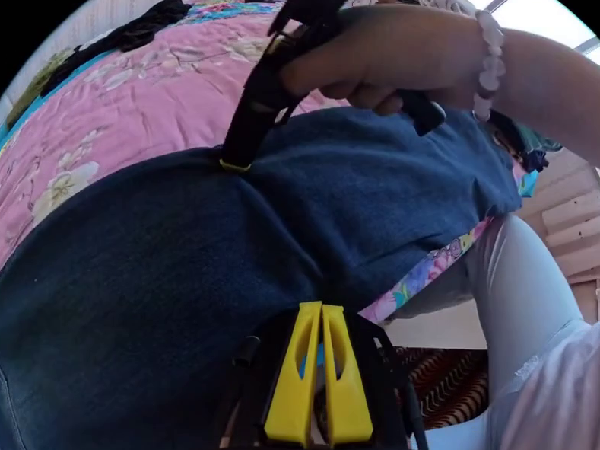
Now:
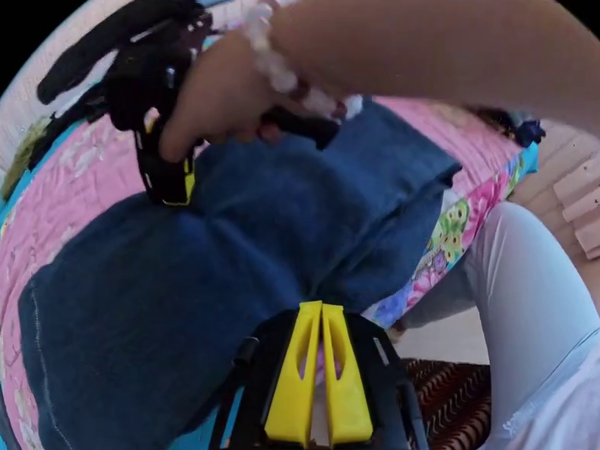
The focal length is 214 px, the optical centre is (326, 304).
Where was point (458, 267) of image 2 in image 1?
[460, 263]
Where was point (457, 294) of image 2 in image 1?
[454, 287]
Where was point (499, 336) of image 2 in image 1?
[495, 323]
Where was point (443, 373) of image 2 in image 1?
[434, 358]
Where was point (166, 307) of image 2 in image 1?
[239, 217]
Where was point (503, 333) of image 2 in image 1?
[499, 320]
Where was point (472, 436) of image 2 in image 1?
[473, 407]
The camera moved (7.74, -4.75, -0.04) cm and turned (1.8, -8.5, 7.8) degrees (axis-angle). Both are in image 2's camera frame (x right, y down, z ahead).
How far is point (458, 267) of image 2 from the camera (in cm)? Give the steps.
Match in image 1: (460, 263)
Lens distortion: too large to triangulate
Depth: about 36.5 cm
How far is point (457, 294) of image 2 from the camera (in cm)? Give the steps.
Match in image 1: (454, 287)
Lens distortion: too large to triangulate
Depth: about 41.0 cm
